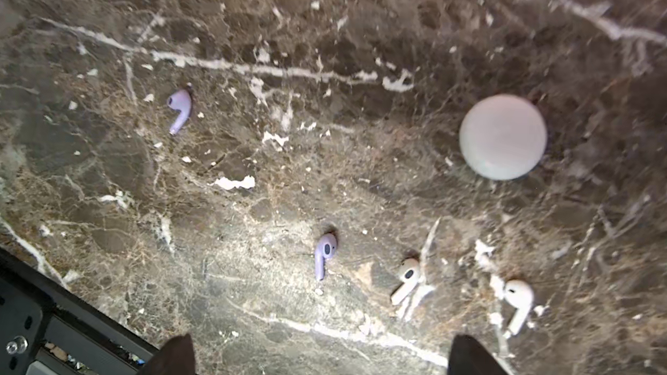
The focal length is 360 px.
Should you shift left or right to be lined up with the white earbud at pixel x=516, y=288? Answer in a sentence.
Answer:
To reach the white earbud at pixel x=516, y=288, the hand has to go right.
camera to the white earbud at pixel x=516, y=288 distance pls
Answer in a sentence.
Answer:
Relative to the camera, the white earbud at pixel x=516, y=288 sits at a depth of 230 mm.
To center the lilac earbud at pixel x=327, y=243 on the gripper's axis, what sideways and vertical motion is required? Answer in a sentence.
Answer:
To line the gripper up with the lilac earbud at pixel x=327, y=243 in its own frame, it should move 5 mm to the right and 79 mm down.
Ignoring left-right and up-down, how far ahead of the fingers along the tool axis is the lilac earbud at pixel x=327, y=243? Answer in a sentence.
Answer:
In the gripper's forward direction, the gap from the tips to the lilac earbud at pixel x=327, y=243 measures 133 mm.
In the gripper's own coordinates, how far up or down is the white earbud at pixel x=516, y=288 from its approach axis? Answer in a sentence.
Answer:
The up/down offset of the white earbud at pixel x=516, y=288 from the tool axis, in the gripper's frame, is 90 mm down.
